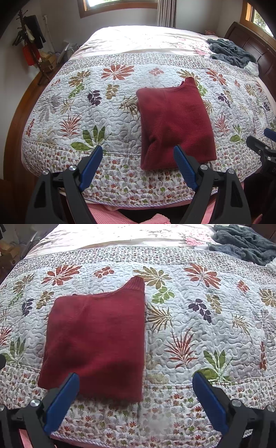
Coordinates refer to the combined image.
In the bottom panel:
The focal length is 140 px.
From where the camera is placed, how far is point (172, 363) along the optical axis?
30.6 centimetres

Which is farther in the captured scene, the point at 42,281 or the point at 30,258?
the point at 30,258

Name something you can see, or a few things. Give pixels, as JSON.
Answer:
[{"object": "crumpled grey blanket", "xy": [245, 243]}]

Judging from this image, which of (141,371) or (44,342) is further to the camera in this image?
(44,342)

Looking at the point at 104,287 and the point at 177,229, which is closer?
the point at 104,287

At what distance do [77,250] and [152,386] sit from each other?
683 millimetres

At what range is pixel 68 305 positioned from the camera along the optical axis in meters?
0.311

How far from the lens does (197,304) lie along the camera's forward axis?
0.370 m

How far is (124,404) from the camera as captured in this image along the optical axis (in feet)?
0.853

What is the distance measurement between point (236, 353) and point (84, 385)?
35.4 centimetres

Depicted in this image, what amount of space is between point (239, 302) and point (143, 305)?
1.095ft

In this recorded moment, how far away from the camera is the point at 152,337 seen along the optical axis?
335 mm

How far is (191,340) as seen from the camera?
1.055 feet

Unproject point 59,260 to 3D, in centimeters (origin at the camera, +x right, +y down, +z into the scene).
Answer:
(-37.0, -35.4, 52.9)

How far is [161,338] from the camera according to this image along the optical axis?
0.330 metres

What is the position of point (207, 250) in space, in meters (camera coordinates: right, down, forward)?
(0.346, -0.428, 0.560)

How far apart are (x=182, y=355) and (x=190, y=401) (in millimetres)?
106

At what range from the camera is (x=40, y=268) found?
49.7 cm
